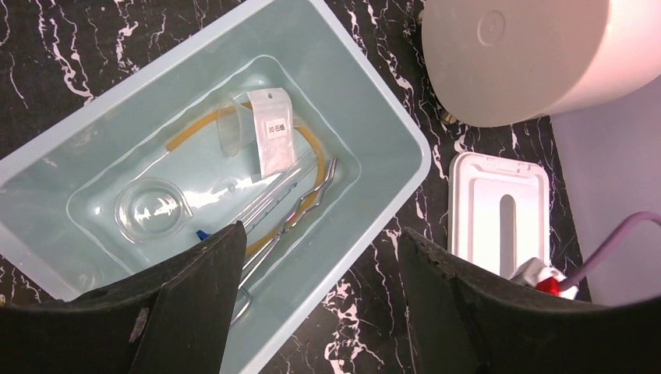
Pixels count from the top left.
**from the fingertips to the small white packet, what's the x, y, z offset in mm? axes are x right, y down, z forward.**
(-58, -117, 219)

